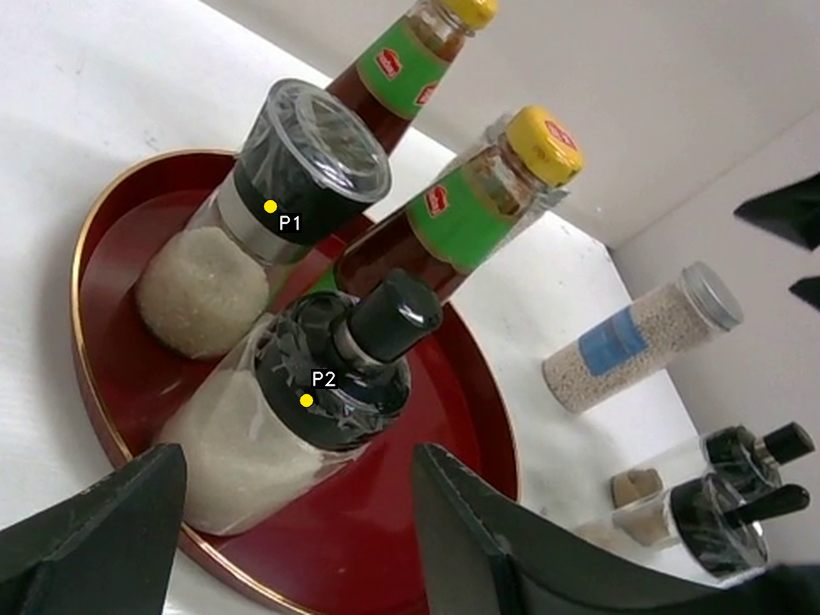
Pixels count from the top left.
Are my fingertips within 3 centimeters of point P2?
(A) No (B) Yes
(A)
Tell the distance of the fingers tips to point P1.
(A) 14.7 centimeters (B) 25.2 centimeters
(A)
